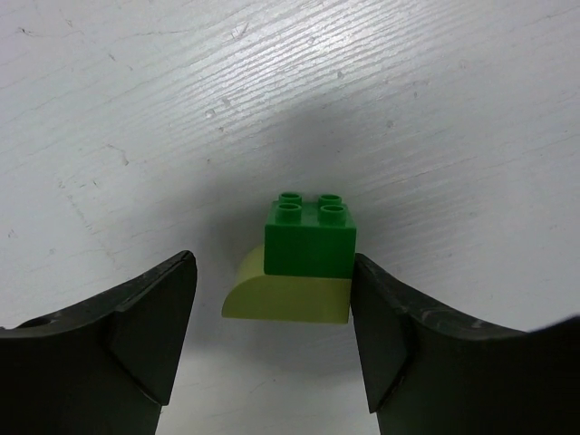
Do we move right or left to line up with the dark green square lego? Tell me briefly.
To grasp the dark green square lego, the jaws have to slide right.
